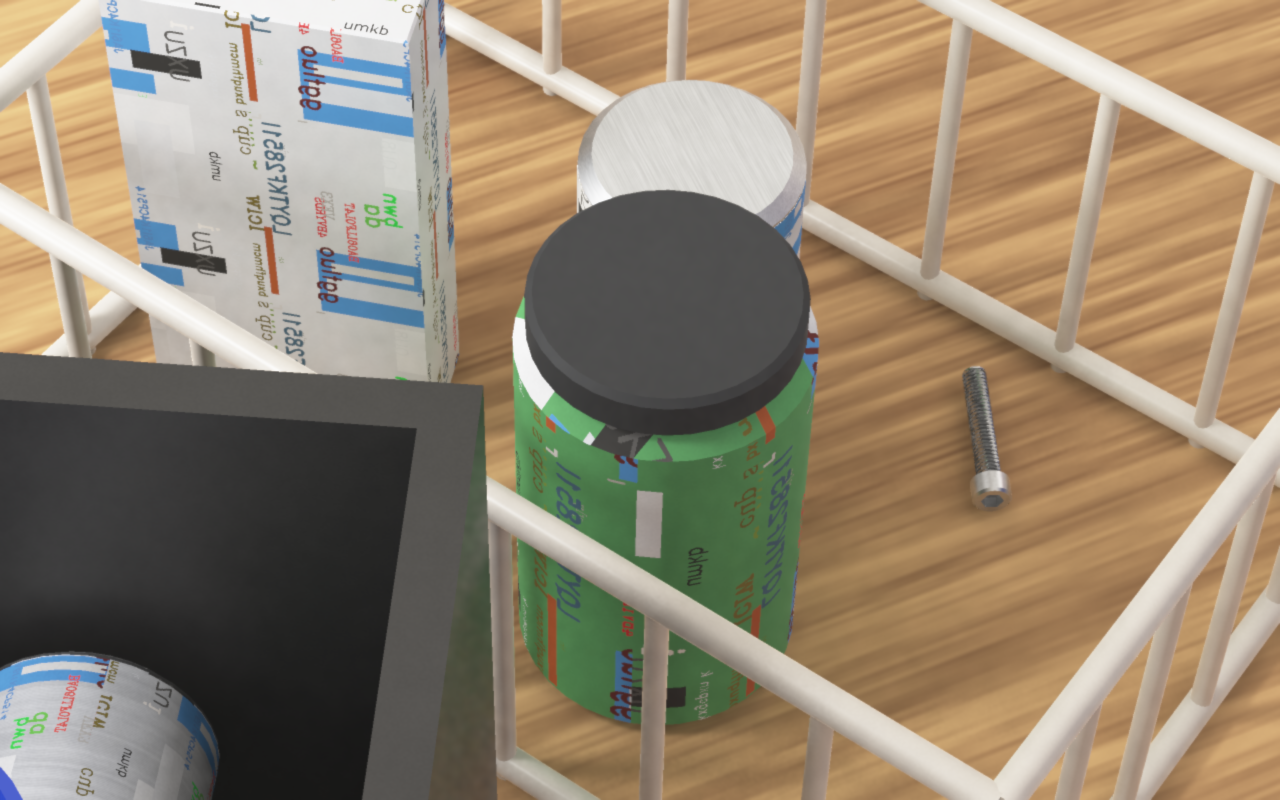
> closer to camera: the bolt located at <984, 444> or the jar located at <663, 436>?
The jar
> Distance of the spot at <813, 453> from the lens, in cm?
Around 101.7 centimetres
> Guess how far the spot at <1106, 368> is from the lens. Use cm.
Around 102.6 centimetres
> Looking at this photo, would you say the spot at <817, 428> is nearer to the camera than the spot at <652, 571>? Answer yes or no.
No
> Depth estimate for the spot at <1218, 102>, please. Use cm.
Around 111.4 centimetres
